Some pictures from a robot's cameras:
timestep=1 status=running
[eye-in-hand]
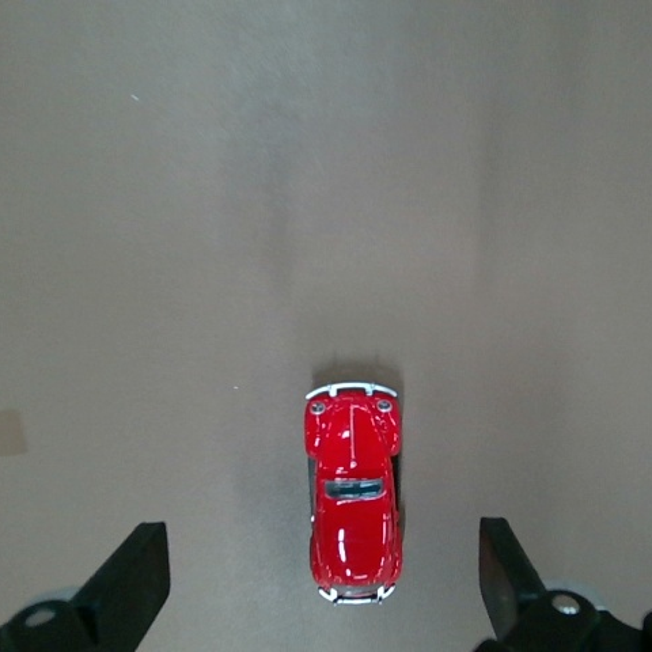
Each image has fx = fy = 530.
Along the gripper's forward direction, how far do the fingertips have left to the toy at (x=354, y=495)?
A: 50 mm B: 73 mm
B
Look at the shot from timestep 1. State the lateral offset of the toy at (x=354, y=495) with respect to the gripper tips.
7 mm to the right
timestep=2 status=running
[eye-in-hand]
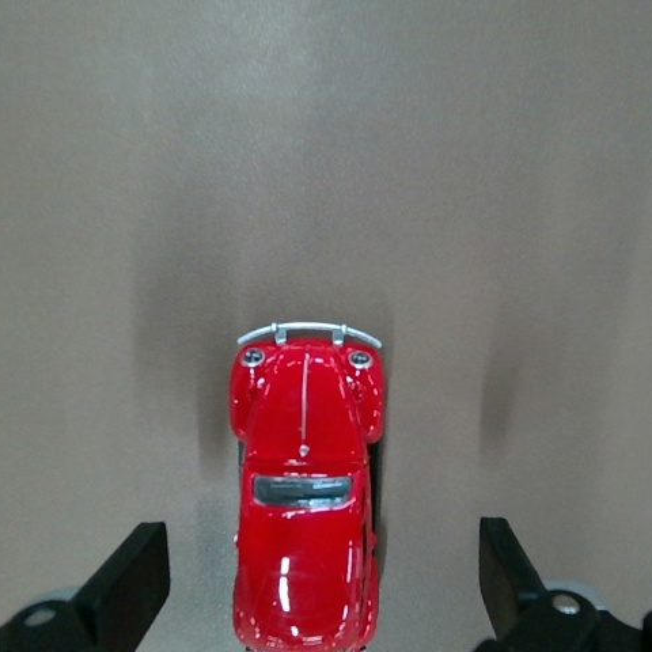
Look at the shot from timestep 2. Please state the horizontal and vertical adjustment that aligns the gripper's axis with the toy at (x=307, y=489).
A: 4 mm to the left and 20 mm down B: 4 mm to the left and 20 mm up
B
